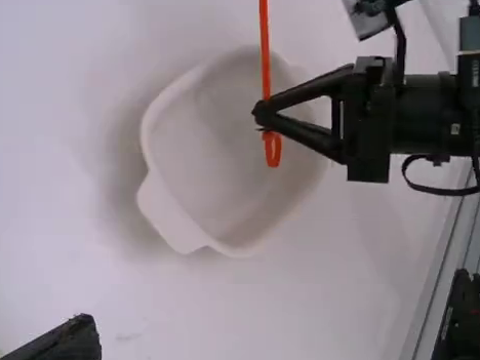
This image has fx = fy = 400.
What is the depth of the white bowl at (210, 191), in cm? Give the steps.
Real size: about 14.2 cm
Edge pixels: (172, 84), (266, 239)
Apparent size = sqrt((266 - 172)^2 + (239 - 84)^2) = 181 px
Depth = focal length * real size / apparent size = 400 * 14.2 / 181 = 31.4 cm
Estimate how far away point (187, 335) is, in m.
0.305
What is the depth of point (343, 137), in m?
0.282
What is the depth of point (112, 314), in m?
0.269
